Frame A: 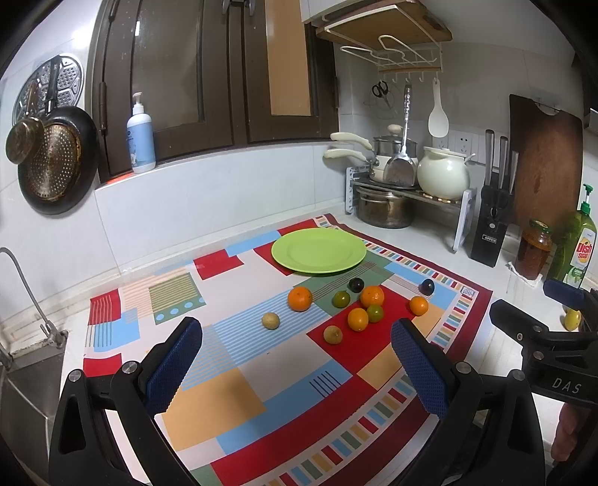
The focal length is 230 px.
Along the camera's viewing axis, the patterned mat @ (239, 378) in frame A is 25.9 cm out.
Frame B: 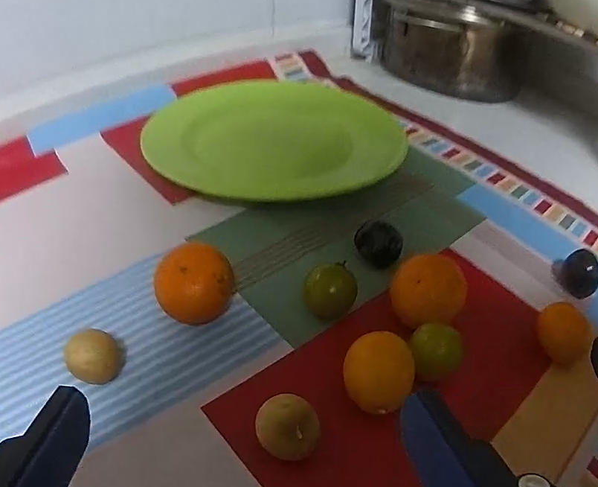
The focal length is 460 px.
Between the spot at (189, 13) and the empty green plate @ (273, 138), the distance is 18.8 cm.
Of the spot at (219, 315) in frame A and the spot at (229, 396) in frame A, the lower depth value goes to the spot at (229, 396) in frame A.
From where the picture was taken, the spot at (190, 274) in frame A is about 48.5 cm away.
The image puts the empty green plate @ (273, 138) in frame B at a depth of 38.3 cm.
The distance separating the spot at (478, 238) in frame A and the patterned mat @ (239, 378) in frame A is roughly 59.9 cm.
